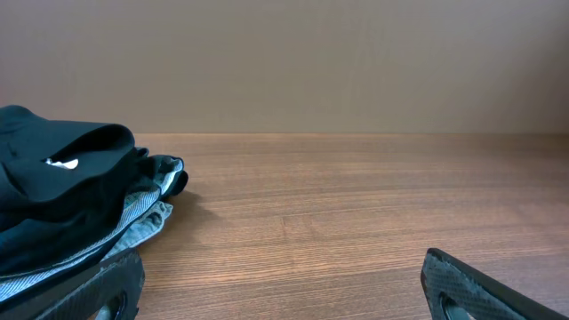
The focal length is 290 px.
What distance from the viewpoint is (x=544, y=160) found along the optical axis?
62.4 cm

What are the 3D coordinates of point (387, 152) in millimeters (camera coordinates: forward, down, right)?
(594, -18, 210)

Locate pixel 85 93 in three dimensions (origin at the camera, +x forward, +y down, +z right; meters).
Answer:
(0.526, -0.124, -0.367)

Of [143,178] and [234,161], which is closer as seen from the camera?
[143,178]

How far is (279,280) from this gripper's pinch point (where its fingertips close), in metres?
0.223

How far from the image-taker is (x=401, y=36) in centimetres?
57.7

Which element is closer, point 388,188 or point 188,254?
point 188,254

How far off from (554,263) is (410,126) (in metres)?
0.395

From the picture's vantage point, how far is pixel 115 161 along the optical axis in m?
0.263

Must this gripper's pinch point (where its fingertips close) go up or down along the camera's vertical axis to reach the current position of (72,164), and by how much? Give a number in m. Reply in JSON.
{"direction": "up", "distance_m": 0.031}

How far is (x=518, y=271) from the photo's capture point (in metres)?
0.336

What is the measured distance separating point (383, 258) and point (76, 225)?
31.2cm

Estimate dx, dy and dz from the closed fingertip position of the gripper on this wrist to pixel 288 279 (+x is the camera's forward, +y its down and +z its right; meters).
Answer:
(0.206, 0.090, 0.005)

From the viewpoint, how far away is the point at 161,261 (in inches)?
12.11

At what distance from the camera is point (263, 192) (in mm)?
435

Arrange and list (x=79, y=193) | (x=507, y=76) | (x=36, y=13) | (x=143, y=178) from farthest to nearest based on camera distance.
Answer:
(x=507, y=76) > (x=36, y=13) > (x=143, y=178) > (x=79, y=193)

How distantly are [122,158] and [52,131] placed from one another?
7.8 cm

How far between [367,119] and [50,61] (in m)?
0.619

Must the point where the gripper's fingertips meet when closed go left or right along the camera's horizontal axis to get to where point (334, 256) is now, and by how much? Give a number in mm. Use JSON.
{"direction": "right", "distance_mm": 59}

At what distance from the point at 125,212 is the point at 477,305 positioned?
282 millimetres

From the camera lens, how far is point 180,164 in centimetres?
33.7

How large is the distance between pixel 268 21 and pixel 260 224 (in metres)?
0.366

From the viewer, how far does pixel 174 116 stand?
57.7cm

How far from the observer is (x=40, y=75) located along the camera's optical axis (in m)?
0.498

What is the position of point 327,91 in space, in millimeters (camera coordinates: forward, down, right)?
(607, -147, 89)

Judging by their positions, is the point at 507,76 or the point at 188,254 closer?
the point at 188,254

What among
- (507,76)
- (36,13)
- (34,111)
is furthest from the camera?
(507,76)
